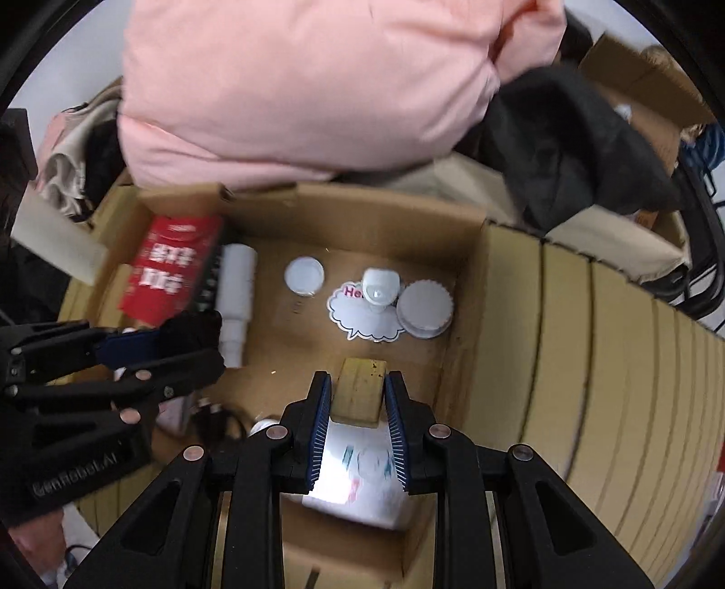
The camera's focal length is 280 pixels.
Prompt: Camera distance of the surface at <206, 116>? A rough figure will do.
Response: Approximately 15 cm.

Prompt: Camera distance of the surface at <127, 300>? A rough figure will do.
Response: Approximately 20 cm.

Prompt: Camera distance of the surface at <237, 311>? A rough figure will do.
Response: Approximately 19 cm.

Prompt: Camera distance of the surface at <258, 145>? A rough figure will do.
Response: Approximately 17 cm.

